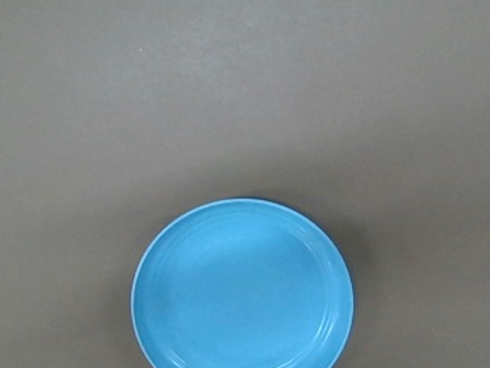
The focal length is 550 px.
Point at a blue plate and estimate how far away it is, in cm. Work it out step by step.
Pixel: (241, 301)
Opposite edges: (131, 303), (352, 303)
Span in the image = 352 - 131 = 221 px
Physical span ≈ 19.7 cm
Distance = focal length × physical span / span in the image = 550 × 19.7 / 221 = 49.0 cm
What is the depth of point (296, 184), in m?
0.491
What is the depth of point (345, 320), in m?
0.488
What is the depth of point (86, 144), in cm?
48.6
